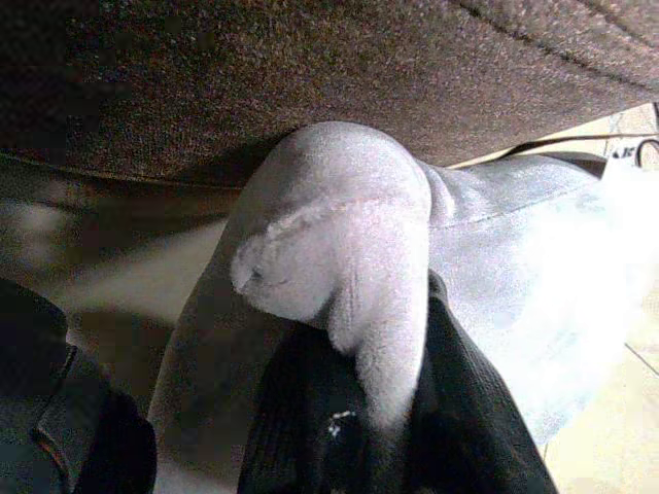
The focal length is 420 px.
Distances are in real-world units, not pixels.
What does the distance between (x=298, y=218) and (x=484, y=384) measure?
0.036 m

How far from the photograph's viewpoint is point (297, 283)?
0.062 metres

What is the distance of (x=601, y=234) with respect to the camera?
5.80 inches

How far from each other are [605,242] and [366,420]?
13.0 cm

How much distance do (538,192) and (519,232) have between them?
25 millimetres

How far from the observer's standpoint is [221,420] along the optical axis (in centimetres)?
9.5

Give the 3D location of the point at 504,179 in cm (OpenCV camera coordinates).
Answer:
(5.4, -2.1, 13.3)

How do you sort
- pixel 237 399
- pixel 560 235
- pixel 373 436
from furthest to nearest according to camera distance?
1. pixel 560 235
2. pixel 237 399
3. pixel 373 436

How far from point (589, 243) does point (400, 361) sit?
0.115m

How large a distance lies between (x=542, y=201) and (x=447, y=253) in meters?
0.050

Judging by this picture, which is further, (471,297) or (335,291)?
(471,297)

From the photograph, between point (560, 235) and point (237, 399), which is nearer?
point (237, 399)

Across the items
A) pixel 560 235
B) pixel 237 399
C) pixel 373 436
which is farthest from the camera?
pixel 560 235

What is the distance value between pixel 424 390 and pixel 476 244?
0.060 meters

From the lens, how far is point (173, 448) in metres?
0.102

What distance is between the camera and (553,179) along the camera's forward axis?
0.478ft

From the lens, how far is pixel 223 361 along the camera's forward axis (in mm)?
96

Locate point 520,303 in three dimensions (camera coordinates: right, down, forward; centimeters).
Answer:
(5.2, 1.6, 11.7)

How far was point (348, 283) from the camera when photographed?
0.060 metres

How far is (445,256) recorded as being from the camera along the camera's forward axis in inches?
4.14

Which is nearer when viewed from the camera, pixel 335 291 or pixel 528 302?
pixel 335 291

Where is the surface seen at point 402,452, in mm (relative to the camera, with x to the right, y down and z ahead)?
(10, 30, 60)

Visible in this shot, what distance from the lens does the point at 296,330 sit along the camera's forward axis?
0.216 feet
